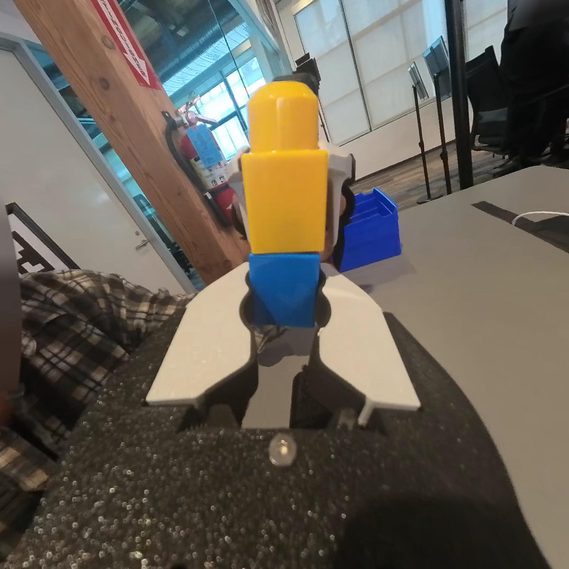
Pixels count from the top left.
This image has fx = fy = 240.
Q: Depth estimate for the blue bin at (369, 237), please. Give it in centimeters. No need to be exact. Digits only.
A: 47
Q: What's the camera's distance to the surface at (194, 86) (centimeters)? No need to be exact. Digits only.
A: 395
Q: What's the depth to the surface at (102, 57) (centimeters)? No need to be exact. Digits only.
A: 61
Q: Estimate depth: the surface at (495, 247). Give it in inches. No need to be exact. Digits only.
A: 15
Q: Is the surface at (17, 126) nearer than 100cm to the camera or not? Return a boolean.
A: false
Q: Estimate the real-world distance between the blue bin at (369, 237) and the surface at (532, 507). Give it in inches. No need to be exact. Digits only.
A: 16
